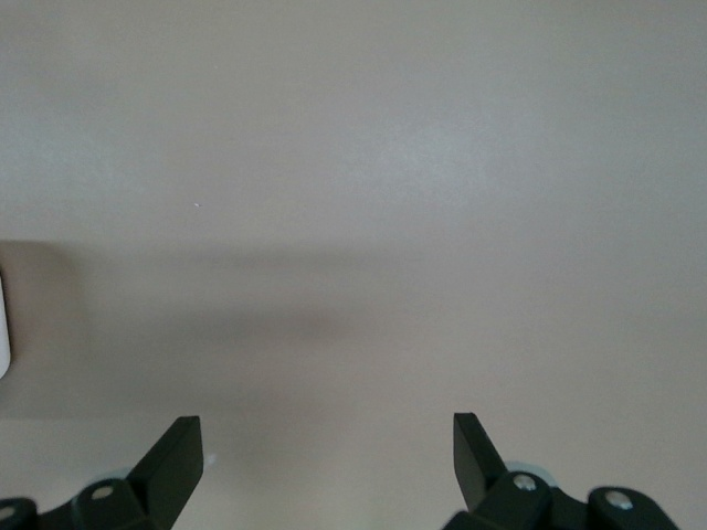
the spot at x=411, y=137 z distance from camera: 54 centimetres
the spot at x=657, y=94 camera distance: 53 centimetres
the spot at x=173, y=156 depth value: 56 centimetres
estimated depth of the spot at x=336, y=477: 62 centimetres
